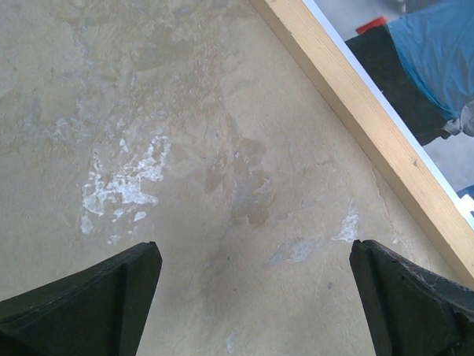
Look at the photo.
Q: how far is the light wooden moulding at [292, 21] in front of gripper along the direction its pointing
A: 14.6 centimeters
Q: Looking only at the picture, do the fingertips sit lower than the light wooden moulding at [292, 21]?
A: yes
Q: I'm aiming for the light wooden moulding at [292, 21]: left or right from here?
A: right
